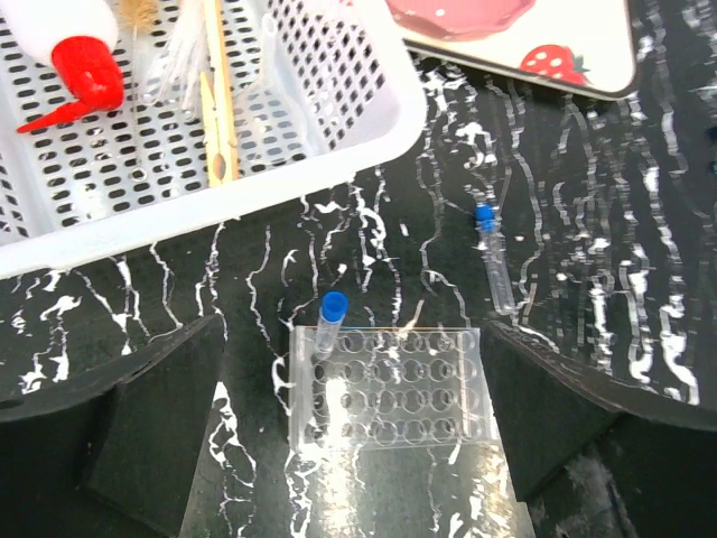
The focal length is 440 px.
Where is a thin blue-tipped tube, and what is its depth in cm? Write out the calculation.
Position in the image: (501, 290)
Edges: (484, 204), (506, 314)
Span in pixels = √((506 - 484)² + (314 - 204)²) = 112 px
Physical span ≈ 8.9 cm
Distance from the camera = focal length × physical span / span in pixels = 440 × 8.9 / 112 = 35.0 cm
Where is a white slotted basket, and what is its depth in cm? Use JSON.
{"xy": [73, 207], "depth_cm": 28.0}
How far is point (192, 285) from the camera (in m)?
0.292
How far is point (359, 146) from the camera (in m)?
0.227
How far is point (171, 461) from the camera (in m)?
0.105
